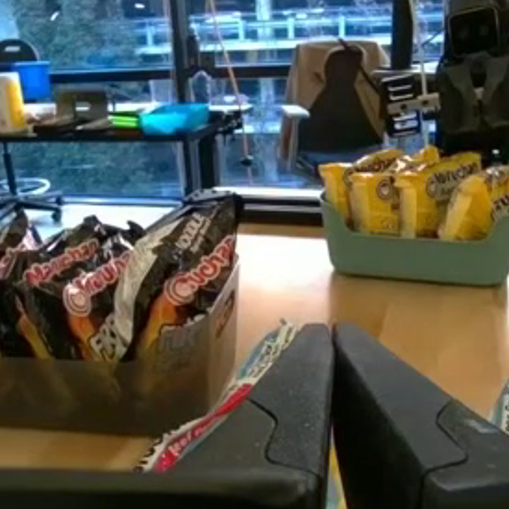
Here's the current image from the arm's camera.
From the camera's view, does the glossy yellow Maruchan packet at pixel x=489, y=197 sit to the right or to the left of the yellow noodle packet at pixel x=372, y=191?
right
Given a maximum jaw aperture of 100 mm, is the yellow noodle packet at pixel x=372, y=191 narrow enough to be grasped between the jaws? (yes/no)
yes
